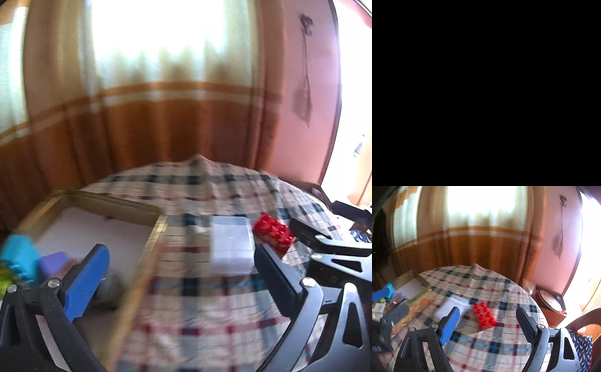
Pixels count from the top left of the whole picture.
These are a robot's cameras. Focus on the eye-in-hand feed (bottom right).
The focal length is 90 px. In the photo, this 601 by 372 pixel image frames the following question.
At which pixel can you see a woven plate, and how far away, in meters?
(550, 300), 0.542 meters

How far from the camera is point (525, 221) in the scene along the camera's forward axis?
0.355 metres

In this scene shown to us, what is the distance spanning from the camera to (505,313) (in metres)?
0.199

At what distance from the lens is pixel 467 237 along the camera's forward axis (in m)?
0.521

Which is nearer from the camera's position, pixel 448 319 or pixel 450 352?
pixel 448 319

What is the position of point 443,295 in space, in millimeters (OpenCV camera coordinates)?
(-134, 34, 242)

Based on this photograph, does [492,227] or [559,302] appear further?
[559,302]

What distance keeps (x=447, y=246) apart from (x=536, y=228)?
0.606 meters

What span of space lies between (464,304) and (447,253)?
0.561 meters

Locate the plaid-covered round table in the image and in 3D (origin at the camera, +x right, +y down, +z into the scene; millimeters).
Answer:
[500,343], at (25, 113, 140)

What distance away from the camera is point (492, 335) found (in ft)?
0.513

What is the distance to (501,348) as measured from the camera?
13.0 centimetres

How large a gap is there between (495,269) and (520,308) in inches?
20.83

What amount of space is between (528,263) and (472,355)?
514 mm

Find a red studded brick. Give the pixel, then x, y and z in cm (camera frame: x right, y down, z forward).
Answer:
(484, 317), at (-0.6, 6.8, 17.2)

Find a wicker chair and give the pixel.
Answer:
(583, 319)

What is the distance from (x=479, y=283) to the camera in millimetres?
289

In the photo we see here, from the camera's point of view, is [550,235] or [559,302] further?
[559,302]

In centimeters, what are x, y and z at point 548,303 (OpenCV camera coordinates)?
(42.1, 13.0, 49.3)

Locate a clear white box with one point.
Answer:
[447, 306]

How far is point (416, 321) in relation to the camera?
6.18 inches

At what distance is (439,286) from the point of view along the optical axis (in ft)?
0.904
